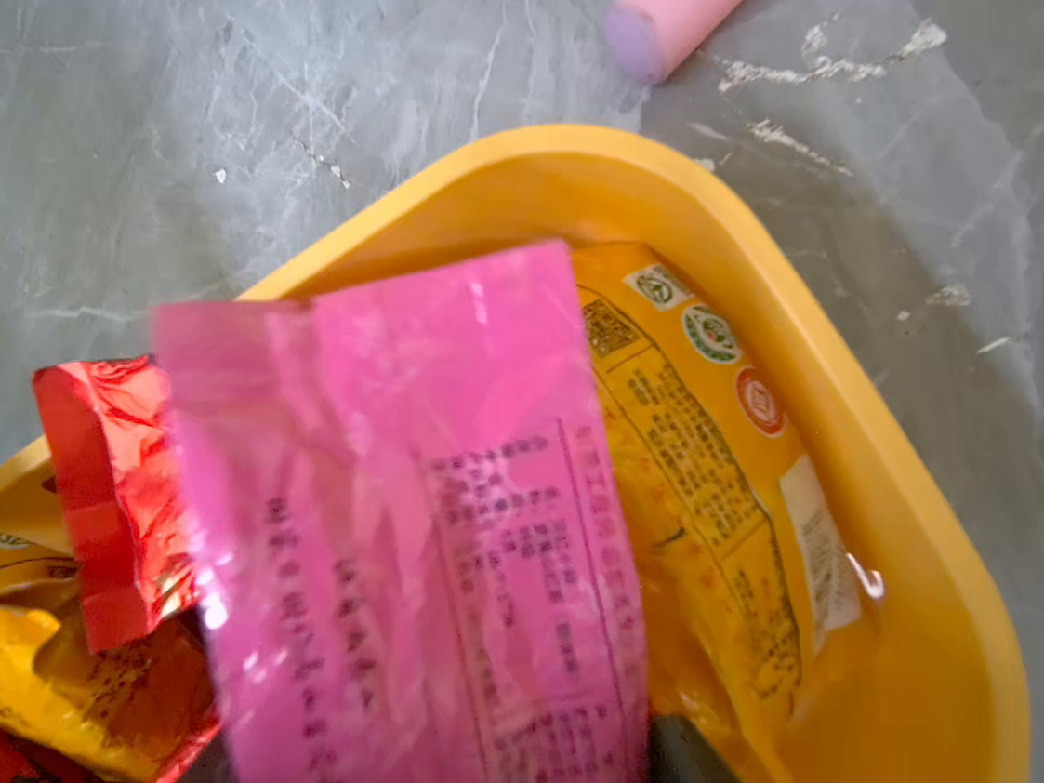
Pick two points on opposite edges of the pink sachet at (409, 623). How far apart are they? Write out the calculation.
Physical size ≈ 5.2 cm
Opposite edges: (211, 657), (637, 585)
Apparent size = √((637 − 211)² + (657 − 585)²) = 432 px
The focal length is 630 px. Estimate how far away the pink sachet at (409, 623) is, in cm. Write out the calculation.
Depth = focal length × physical size ÷ apparent size = 630 × 5.2 ÷ 432 = 7.6 cm
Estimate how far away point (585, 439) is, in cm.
7.7
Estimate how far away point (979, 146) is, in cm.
17.6
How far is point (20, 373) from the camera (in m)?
0.229
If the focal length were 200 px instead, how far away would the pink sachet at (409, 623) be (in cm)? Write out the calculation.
Depth = focal length × physical size ÷ apparent size = 200 × 5.2 ÷ 432 = 2.4 cm
